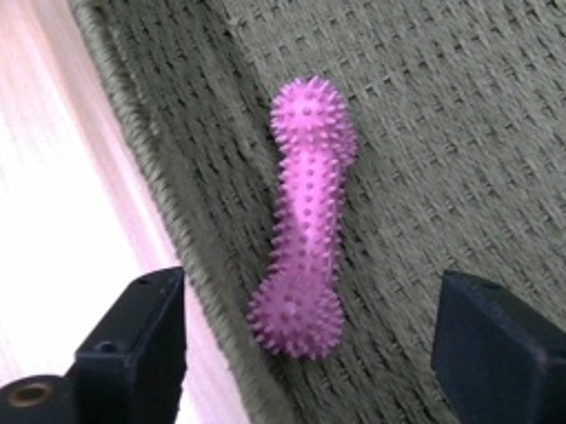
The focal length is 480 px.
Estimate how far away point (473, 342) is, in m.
0.087
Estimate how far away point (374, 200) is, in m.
0.246
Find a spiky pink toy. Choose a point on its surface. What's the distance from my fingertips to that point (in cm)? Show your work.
Where the fingertips would meet: at (301, 294), depth ≈ 11.2 cm
Spiky pink toy: at (302, 218), depth ≈ 20.4 cm
Ahead = object depth - fingertip depth = 20.4 - 11.2 = 9.2 cm
Right of the fingertips ≈ 0.8 cm
Down from the fingertips ≈ -2.6 cm
Distance = sqrt(ahead^2 + right^2 + down^2) = sqrt(9.2^2 + 0.8^2 + (-2.6)^2) = 9.6 cm
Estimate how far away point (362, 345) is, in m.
0.232
